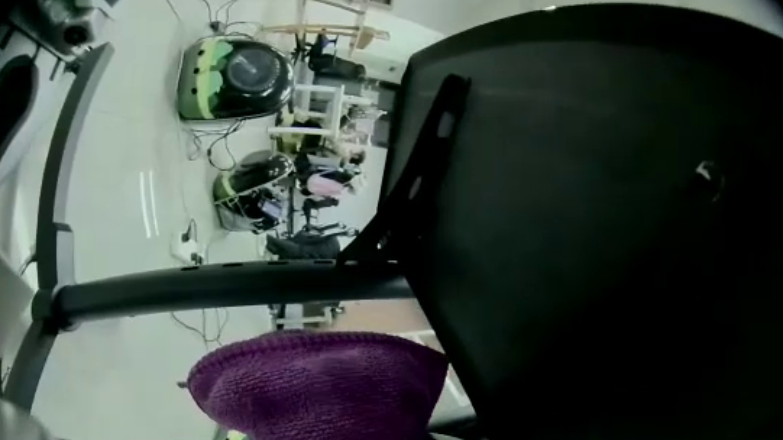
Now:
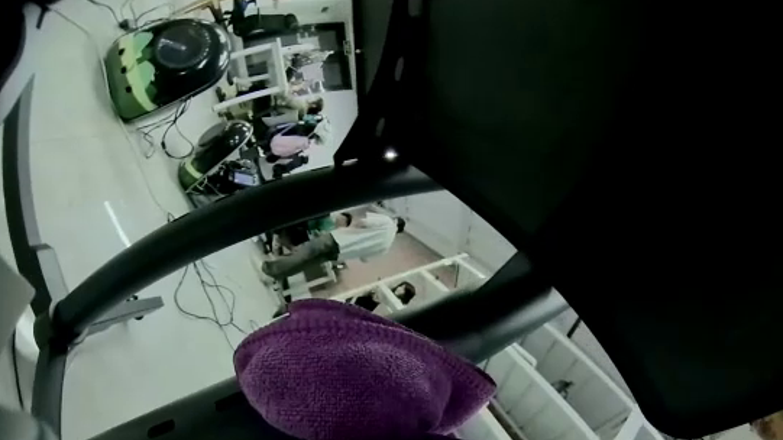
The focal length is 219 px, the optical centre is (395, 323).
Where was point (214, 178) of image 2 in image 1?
[245, 199]
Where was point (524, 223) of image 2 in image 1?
[484, 375]
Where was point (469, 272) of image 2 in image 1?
hidden
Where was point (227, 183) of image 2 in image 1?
[256, 208]
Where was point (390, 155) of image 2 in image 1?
[390, 261]
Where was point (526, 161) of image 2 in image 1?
[496, 324]
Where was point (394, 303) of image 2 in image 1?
hidden
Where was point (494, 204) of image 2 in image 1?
[462, 348]
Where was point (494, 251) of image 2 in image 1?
hidden
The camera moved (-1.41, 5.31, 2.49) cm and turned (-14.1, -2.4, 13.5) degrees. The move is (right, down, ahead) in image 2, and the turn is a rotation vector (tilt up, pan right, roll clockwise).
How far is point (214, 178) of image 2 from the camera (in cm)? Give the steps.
Same point in image 1: (245, 199)
Lens distortion: too large to triangulate
Depth ≈ 77.5 cm
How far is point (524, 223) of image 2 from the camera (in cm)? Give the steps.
Same point in image 1: (484, 375)
Lens distortion: too large to triangulate
Depth ≈ 13.0 cm
